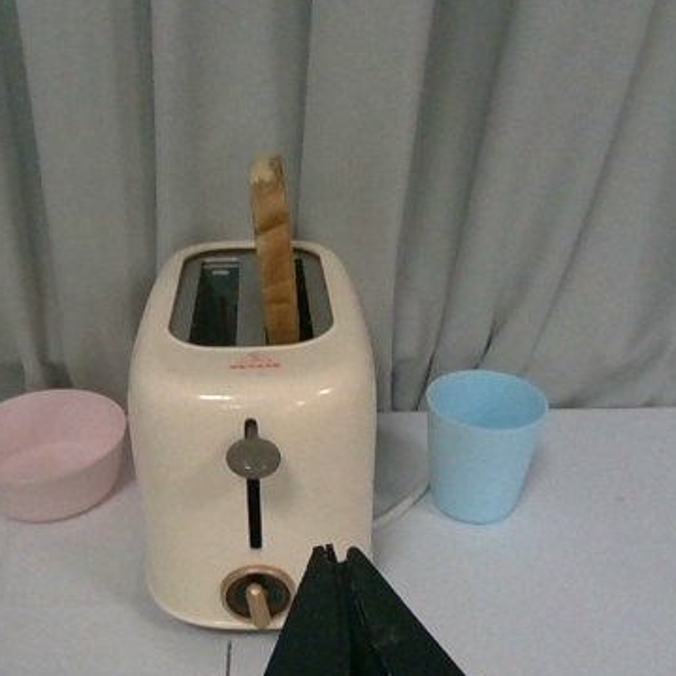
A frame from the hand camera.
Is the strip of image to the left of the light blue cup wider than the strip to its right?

yes

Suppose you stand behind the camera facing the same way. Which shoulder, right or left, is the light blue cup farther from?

left

